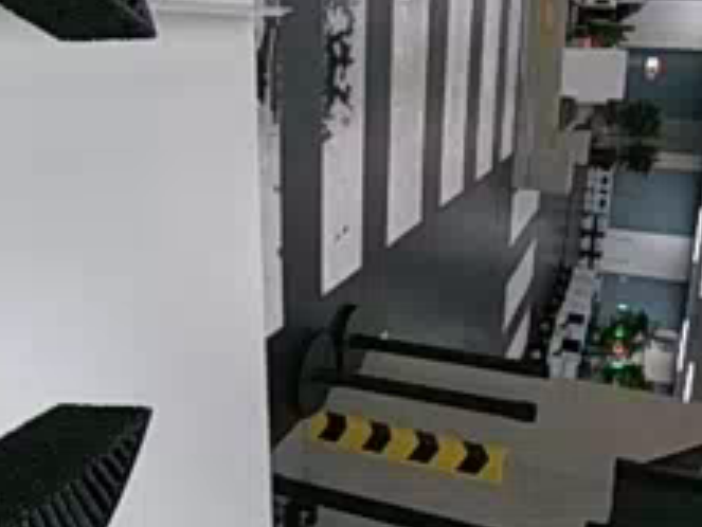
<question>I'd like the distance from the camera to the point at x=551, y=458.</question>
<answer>Around 261 centimetres</answer>
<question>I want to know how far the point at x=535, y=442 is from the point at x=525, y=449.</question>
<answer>Around 7 centimetres</answer>
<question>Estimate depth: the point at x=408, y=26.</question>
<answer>Around 332 centimetres</answer>
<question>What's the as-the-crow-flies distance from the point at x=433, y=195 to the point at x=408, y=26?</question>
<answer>Around 111 centimetres</answer>
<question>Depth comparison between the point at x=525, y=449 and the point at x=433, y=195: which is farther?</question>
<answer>The point at x=433, y=195</answer>
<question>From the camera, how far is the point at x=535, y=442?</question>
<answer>Around 272 centimetres</answer>
